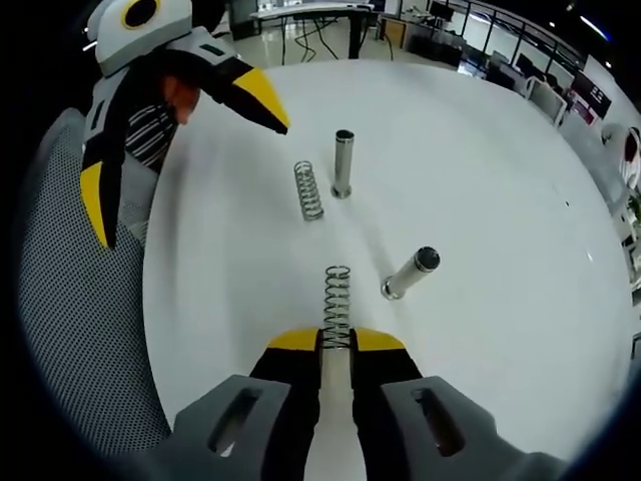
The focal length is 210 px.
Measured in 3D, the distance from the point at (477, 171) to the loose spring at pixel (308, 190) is 198 millimeters.
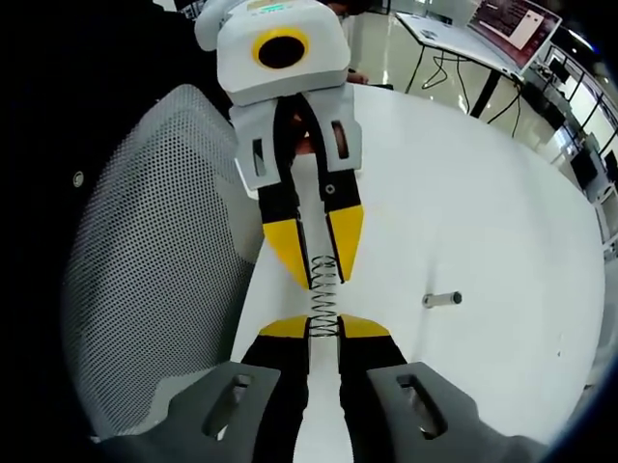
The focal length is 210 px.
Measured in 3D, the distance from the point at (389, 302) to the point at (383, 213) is 102 millimeters.
